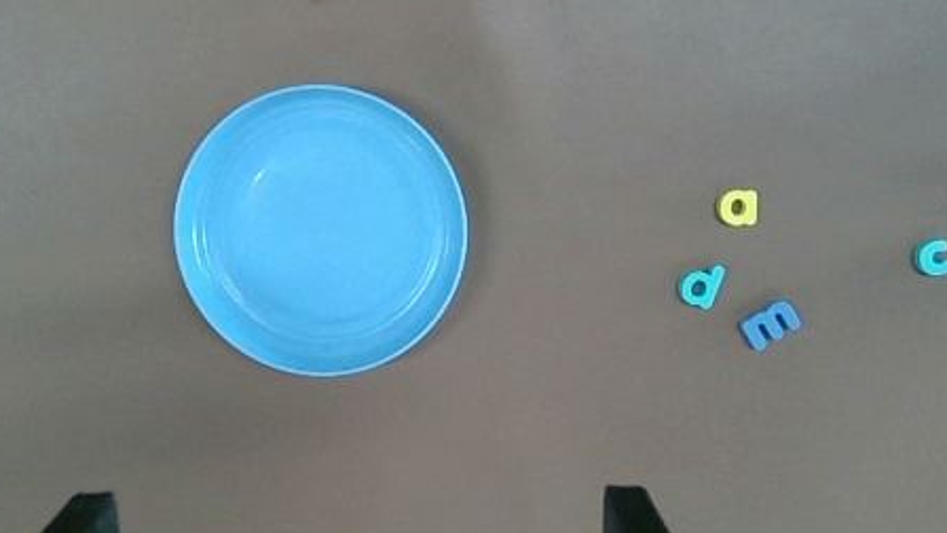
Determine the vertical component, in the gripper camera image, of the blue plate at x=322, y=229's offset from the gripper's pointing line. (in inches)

up by 0.1 in

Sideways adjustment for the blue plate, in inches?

left by 2.2 in

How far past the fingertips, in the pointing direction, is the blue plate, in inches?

16.1 in

